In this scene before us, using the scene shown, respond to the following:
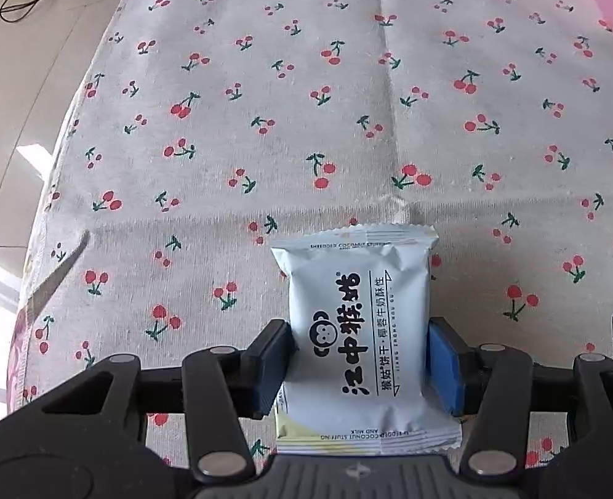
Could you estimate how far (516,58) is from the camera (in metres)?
0.22

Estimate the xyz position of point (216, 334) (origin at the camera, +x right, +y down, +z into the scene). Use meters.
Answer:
(-0.038, 0.035, 0.185)

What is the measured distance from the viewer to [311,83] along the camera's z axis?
230mm

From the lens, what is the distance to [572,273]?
0.17 metres

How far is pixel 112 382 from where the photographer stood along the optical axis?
86mm

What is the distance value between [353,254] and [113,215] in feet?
0.43

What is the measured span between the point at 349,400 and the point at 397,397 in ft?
0.05

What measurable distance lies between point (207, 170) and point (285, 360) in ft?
0.38

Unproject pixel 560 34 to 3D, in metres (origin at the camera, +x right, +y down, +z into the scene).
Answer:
(0.151, -0.130, 0.224)

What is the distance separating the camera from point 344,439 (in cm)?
13.4

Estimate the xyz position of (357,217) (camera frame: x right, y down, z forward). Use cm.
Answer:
(2.2, -1.4, 19.6)

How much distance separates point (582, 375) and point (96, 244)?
8.21 inches

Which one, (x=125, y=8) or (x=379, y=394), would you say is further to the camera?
(x=125, y=8)

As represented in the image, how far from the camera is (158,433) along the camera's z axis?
0.566 feet

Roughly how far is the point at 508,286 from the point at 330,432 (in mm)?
95

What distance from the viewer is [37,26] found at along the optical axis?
0.85 meters

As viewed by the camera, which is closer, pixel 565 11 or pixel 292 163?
pixel 292 163

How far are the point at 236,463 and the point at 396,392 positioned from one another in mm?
83

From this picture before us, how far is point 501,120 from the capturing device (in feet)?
0.68

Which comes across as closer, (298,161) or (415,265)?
(415,265)

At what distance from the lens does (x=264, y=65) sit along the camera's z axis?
241 mm

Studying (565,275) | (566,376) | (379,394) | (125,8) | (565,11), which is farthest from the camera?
(125,8)

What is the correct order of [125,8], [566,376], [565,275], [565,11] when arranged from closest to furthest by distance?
[566,376], [565,275], [565,11], [125,8]
